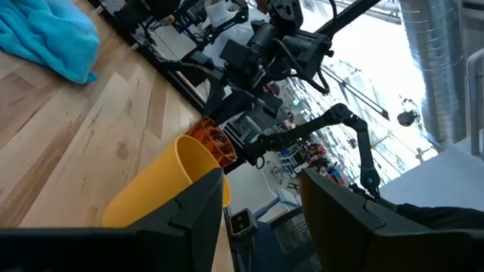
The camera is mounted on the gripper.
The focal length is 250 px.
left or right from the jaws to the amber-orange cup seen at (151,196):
left
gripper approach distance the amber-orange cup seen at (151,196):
99 mm
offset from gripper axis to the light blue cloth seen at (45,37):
267 mm to the left, 71 mm up
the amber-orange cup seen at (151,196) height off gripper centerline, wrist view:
74 mm down
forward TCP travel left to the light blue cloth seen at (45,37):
241 mm
